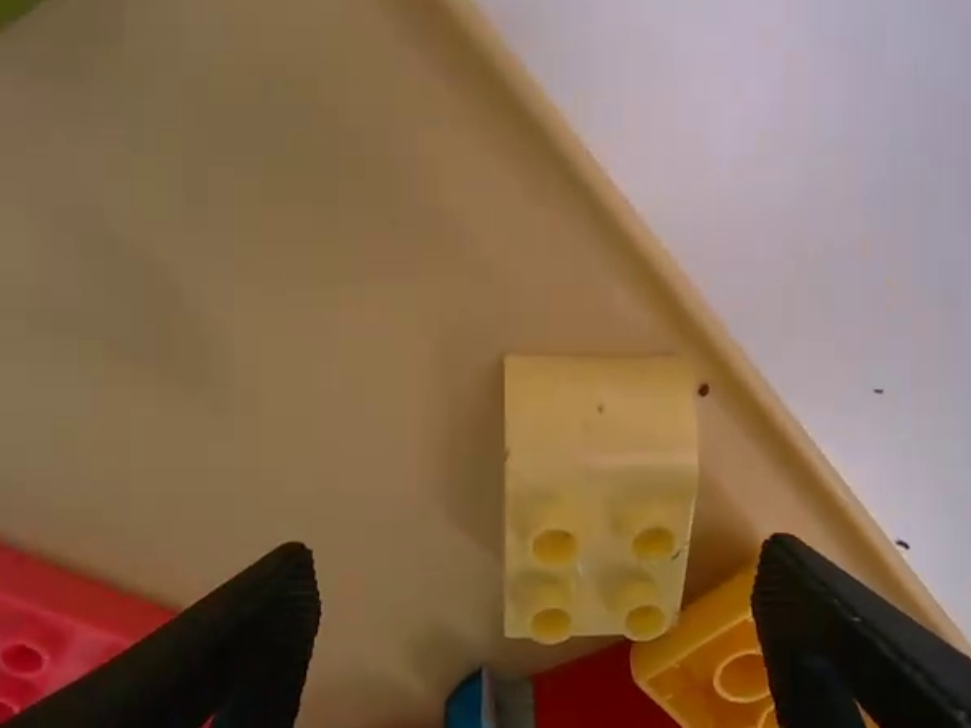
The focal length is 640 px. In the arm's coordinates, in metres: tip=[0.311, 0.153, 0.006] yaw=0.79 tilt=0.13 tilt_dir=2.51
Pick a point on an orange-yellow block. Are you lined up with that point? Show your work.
Orange-yellow block: at (717, 663)
Spot straight below the gripper: (539, 523)
Gap right in the picture ≈ 0.034 m
Gap up in the picture ≈ -0.033 m
Picture right, in the arm's axes = (cos(yaw), sin(yaw)) = (cos(0.79), sin(0.79)) = (0.704, 0.710)
Picture up, in the arm's axes = (-sin(yaw), cos(yaw)) = (-0.710, 0.704)
Move = gap right * picture right + gap up * picture up = 0.034 * (0.704, 0.710) + (-0.033) * (-0.710, 0.704) = (0.047, 0.001) m
Target = tip + move = (0.311, 0.153) + (0.047, 0.001) = (0.358, 0.154) m
Distance to move = sqrt(0.047^2 + 0.001^2) = 0.047 m
Lined up (within 0.02 m)? 0.047 >= 0.02, so no
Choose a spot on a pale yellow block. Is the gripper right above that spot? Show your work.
Pale yellow block: at (601, 502)
Spot straight below the gripper: (539, 523)
Gap right in the picture ≈ 0.011 m
Gap up in the picture ≈ 0.003 m
Picture right, in the arm's axes = (cos(yaw), sin(yaw)) = (cos(0.79), sin(0.79)) = (0.704, 0.710)
Picture up, in the arm's axes = (-sin(yaw), cos(yaw)) = (-0.710, 0.704)
Move = gap right * picture right + gap up * picture up = 0.011 * (0.704, 0.710) + 0.003 * (-0.710, 0.704) = (0.006, 0.010) m
Target = tip + move = (0.311, 0.153) + (0.006, 0.010) = (0.317, 0.163) m
Distance to move = sqrt(0.006^2 + 0.010^2) = 0.012 m
Lined up (within 0.02 m)? 0.012 < 0.02, so yes
